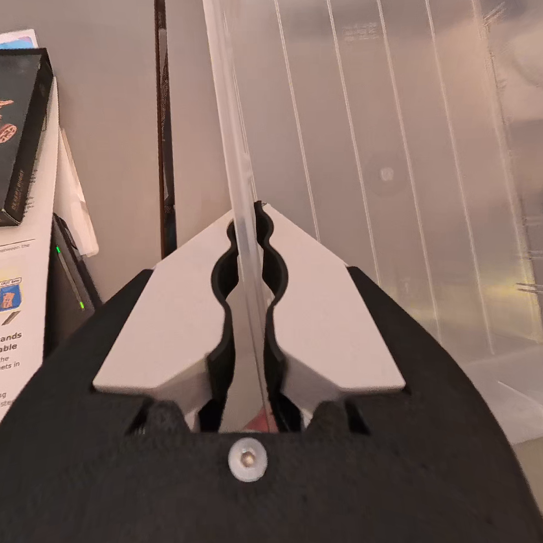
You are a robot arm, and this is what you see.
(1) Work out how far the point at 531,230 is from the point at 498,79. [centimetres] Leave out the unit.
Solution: 10.3
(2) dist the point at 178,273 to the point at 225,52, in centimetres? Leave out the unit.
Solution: 8.8
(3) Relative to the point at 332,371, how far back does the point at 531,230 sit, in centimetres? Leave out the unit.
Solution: 15.0
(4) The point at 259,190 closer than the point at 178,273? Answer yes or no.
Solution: No
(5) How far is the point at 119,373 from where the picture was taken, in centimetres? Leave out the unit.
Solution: 6.6
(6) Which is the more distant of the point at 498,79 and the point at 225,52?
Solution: point at 498,79
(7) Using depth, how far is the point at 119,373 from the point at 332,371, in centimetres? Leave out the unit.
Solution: 4.4
